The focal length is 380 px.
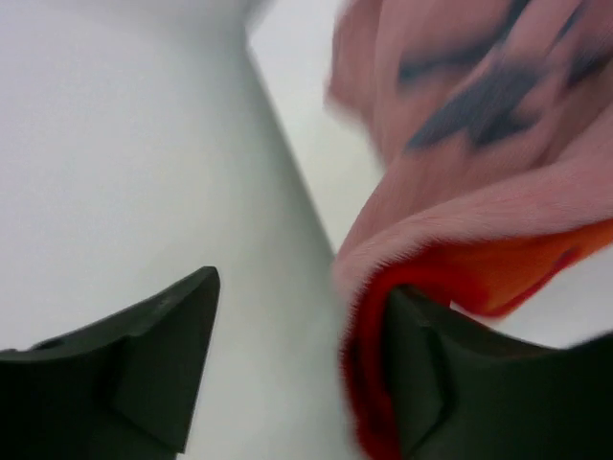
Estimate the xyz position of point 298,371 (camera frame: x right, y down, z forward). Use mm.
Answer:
(-5, 147, 400)

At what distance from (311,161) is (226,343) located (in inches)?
9.05

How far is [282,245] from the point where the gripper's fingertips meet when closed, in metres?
0.32

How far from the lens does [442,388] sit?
71 millimetres

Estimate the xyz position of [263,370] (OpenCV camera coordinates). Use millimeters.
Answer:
(-39, 136, 375)

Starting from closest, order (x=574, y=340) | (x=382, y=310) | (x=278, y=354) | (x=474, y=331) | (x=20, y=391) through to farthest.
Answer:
(x=20, y=391), (x=474, y=331), (x=382, y=310), (x=574, y=340), (x=278, y=354)

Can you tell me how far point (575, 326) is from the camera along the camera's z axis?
0.27 metres

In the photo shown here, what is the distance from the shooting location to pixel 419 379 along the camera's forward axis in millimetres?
88

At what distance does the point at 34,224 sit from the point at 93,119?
0.13 metres

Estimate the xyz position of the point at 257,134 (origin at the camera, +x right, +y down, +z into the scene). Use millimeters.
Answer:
(-64, -141, 525)

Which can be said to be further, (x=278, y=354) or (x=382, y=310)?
(x=278, y=354)

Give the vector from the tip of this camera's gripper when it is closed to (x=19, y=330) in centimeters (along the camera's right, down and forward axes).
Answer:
(-19.6, 5.2, 11.5)

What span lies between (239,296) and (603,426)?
0.37 m

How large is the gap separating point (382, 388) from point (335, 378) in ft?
1.06

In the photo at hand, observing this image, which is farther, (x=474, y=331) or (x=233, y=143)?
(x=233, y=143)

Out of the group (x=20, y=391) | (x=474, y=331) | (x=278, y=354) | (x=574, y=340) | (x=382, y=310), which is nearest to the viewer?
(x=20, y=391)

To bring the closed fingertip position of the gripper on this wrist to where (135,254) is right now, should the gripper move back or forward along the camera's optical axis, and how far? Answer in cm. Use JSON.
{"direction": "forward", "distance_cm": 19.4}

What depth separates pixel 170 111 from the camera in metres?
0.44

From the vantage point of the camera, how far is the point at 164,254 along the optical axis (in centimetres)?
36.1

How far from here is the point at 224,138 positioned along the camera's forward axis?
48.0 cm

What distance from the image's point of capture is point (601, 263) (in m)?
0.26

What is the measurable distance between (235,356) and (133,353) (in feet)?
0.98

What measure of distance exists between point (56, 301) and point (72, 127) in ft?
0.56

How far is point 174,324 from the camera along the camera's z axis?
0.340ft

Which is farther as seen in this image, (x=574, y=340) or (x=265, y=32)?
(x=265, y=32)

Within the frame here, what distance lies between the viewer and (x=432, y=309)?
0.10 metres

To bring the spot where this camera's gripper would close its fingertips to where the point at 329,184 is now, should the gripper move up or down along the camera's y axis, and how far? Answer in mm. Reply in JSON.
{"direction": "up", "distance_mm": 75}
